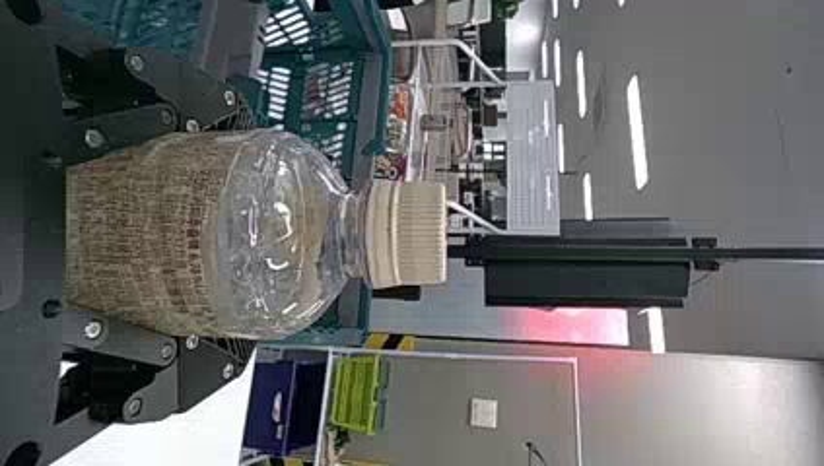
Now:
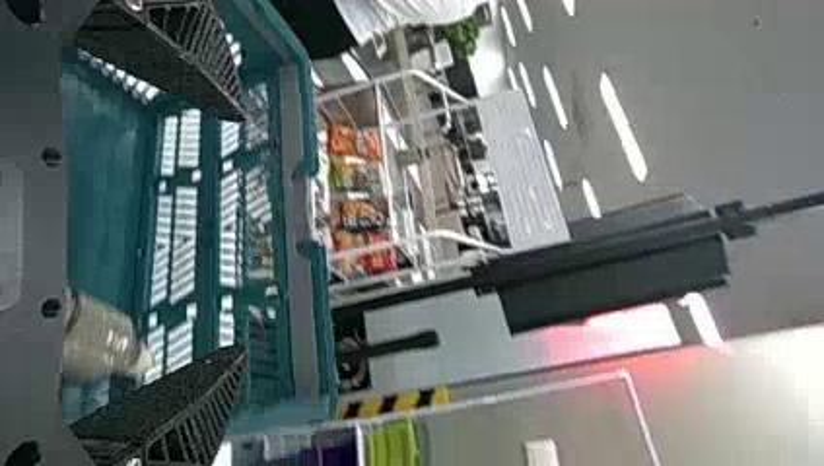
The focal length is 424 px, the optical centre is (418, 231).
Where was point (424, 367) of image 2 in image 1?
[400, 316]
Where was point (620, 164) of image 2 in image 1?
[625, 167]
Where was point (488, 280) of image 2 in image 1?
[480, 254]
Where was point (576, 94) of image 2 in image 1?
[602, 86]
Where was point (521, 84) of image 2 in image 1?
[552, 61]
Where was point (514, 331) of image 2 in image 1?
[488, 303]
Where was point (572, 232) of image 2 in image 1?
[563, 227]
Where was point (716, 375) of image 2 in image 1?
[650, 379]
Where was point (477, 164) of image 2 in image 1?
[487, 129]
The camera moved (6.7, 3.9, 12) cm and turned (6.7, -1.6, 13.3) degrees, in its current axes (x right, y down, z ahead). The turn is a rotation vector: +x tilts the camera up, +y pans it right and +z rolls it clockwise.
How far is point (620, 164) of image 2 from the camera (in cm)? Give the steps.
In image 1: (625, 167)
Lens distortion: small
Without the rotation = (625, 167) rotated by (-6.7, 1.6, -13.3) degrees = (621, 169)
Disparity in y = 169 - 164 = 5 px, too small to triangulate
Depth by eye ≈ 475.0 cm
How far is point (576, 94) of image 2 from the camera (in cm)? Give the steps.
In image 1: (602, 86)
Lens distortion: small
Without the rotation = (602, 86) rotated by (-6.7, 1.6, -13.3) degrees = (577, 100)
Disparity in y = 100 - 94 = 6 px, too small to triangulate
Depth by eye ≈ 597.7 cm
